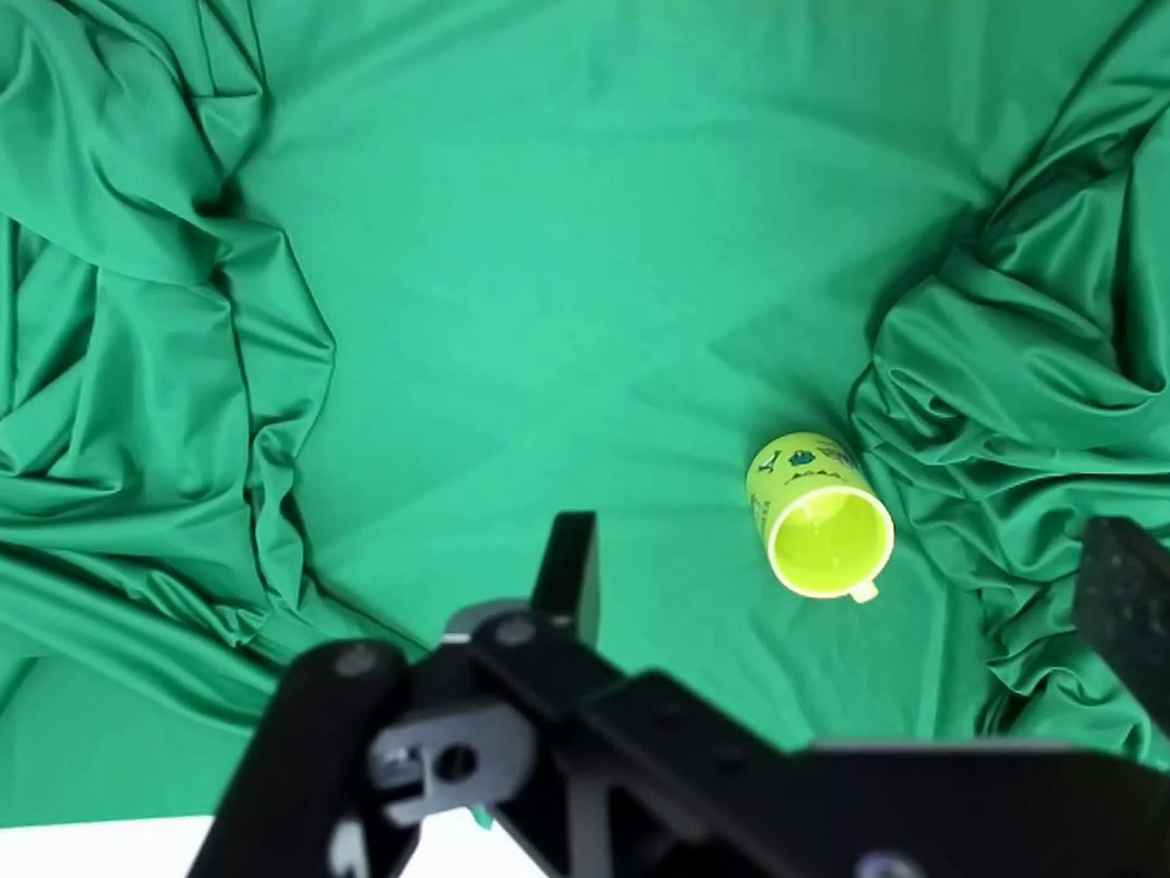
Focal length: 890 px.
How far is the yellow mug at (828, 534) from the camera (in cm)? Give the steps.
True size: about 12.1 cm
Endpoints: (794, 433), (848, 594)
Size in the image = sqrt((848 - 794)^2 + (594 - 433)^2) = 170 px
Distance from the camera = focal length * true size / size in the image = 890 * 12.1 / 170 = 63.3 cm
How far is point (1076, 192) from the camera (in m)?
0.561
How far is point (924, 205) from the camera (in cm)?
60.9
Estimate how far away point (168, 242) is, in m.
0.522
